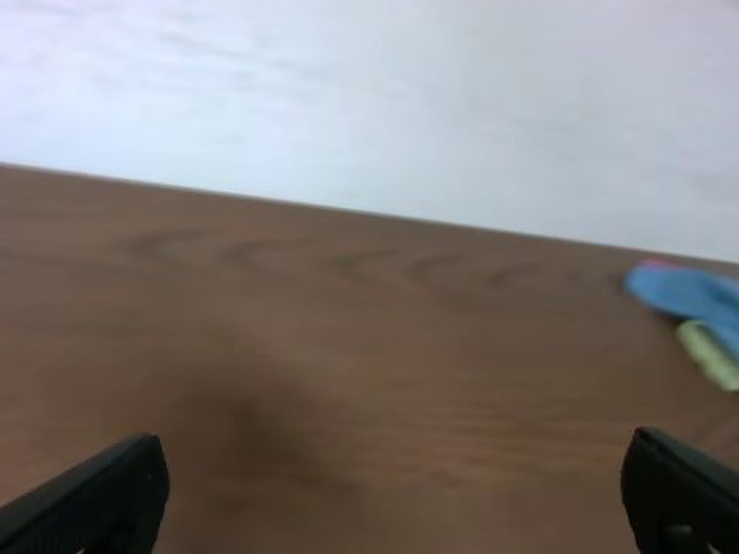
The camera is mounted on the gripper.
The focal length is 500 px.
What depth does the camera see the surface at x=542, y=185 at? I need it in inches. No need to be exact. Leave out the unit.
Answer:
28
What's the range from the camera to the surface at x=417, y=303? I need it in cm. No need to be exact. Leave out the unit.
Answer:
55
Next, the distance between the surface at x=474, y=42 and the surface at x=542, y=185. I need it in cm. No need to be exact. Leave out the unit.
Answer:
24
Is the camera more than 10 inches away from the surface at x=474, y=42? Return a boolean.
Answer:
True
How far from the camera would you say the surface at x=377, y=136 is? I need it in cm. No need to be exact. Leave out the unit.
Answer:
61
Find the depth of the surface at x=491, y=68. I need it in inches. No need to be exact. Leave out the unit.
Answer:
23
